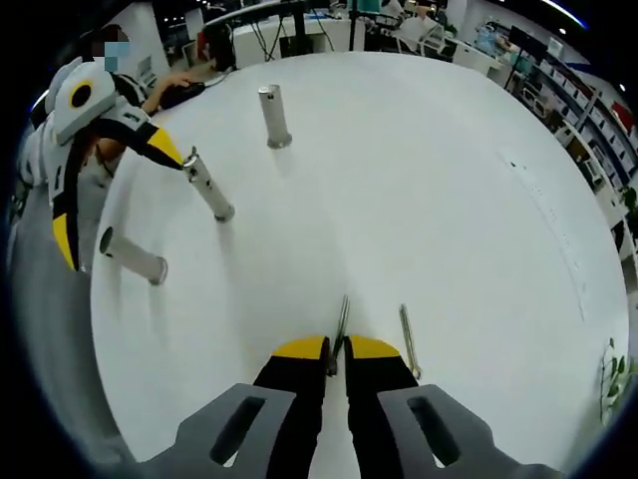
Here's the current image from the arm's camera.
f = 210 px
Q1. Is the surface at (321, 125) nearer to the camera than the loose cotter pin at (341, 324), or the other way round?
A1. the loose cotter pin at (341, 324)

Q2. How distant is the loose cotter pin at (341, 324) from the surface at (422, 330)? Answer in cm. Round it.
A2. ~5 cm

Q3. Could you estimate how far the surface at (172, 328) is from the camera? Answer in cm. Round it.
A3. ~12 cm

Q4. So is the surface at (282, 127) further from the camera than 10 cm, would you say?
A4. yes

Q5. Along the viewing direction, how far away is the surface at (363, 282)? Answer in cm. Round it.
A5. ~14 cm

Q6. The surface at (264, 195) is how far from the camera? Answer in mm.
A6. ~168 mm

